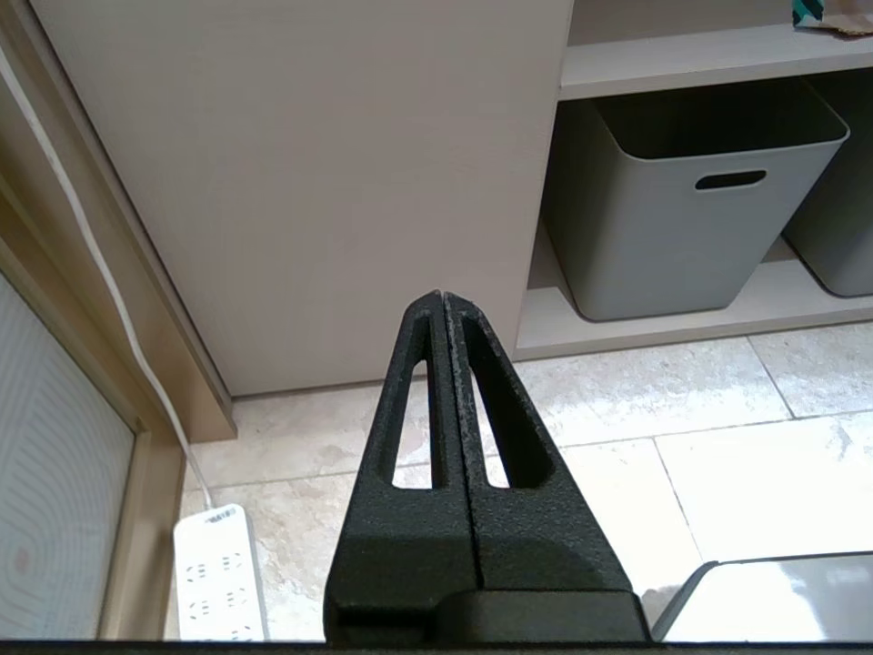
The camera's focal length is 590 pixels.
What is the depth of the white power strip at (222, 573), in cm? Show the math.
Physical span ~ 10.0 cm
Edges: (175, 578), (257, 571)
Span in pixels = sqrt((257 - 175)**2 + (578 - 571)**2) = 82 px
Depth = focal length * physical span / span in pixels = 590 * 10.0 / 82 = 72.0 cm
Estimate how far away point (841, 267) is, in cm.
84.2
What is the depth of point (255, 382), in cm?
83.9
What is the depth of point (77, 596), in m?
0.564
